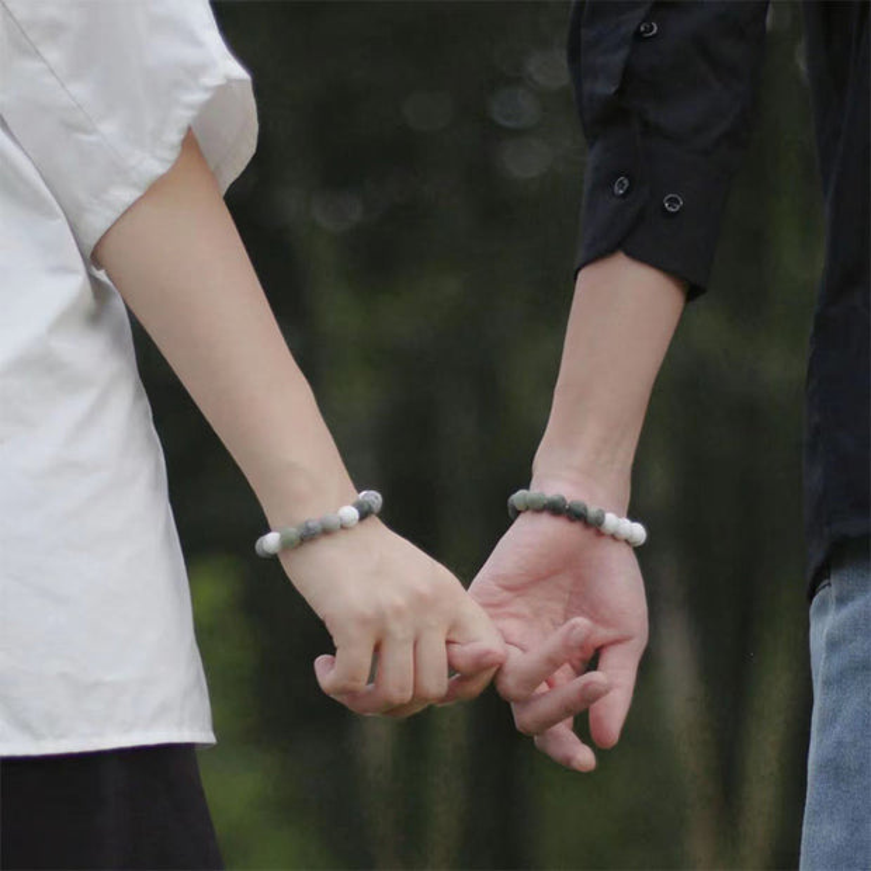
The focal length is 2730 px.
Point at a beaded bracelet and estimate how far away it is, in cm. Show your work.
Location: (579, 514)
Edge pixels: (510, 496), (646, 534)
Size in the image = √((646 − 510)² + (534 − 496)²) = 141 px
Real size ≈ 7.8 cm
Depth = focal length × real size / size in the image = 2730 × 7.8 / 141 = 151.0 cm
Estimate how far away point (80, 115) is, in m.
1.186
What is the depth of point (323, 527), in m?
1.212
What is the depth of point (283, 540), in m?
1.216
